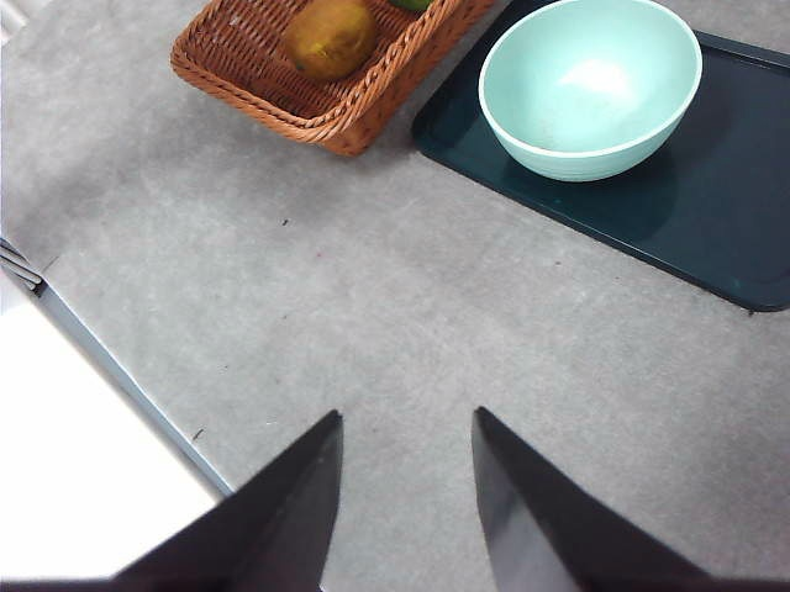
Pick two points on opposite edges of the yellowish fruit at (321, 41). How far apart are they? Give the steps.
Real span ≈ 7.0 cm
Edges: (282, 41), (375, 41)
Span in the image = 375 - 282 = 93 px
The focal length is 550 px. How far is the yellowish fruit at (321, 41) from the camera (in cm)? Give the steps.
Distance = focal length * real span / span in the image = 550 * 7.0 / 93 = 41.4 cm
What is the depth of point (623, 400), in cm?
29.3
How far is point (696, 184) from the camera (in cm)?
33.0
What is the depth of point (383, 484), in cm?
30.9
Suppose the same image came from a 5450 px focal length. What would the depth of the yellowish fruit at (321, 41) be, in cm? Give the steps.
Distance = focal length * real span / span in the image = 5450 * 7.0 / 93 = 410.2 cm
